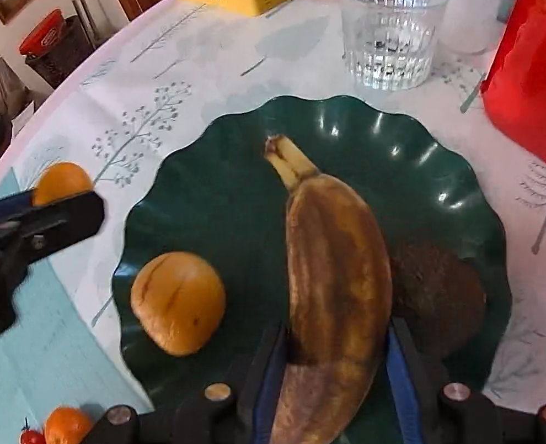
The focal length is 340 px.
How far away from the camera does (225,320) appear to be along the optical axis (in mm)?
198

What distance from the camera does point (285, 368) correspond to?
112 millimetres

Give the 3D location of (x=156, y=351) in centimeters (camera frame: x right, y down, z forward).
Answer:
(-7.4, 7.6, 18.7)

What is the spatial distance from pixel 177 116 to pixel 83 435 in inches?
10.33

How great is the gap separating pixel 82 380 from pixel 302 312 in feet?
0.68

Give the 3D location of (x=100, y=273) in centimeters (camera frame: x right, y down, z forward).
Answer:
(-13.8, 3.8, 23.9)

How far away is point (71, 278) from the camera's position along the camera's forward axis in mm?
244

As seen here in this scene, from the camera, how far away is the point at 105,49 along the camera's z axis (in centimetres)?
38.4

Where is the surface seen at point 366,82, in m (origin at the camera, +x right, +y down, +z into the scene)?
(0.073, -0.117, 0.256)

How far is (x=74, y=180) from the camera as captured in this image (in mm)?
128

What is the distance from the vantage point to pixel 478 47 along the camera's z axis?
24.9 centimetres

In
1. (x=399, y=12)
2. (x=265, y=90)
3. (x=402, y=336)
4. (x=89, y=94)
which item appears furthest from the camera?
(x=89, y=94)

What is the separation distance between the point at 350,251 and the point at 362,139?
0.13 metres

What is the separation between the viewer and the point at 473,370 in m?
0.14

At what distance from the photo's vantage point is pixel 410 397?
0.238ft

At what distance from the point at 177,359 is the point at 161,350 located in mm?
11

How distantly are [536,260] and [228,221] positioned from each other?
21.1 centimetres

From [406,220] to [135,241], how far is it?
6.99 inches

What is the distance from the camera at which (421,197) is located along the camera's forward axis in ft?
0.64

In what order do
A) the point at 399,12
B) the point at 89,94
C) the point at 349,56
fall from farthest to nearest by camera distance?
the point at 89,94, the point at 349,56, the point at 399,12

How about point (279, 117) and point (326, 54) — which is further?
point (326, 54)

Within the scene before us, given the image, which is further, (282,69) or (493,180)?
(282,69)
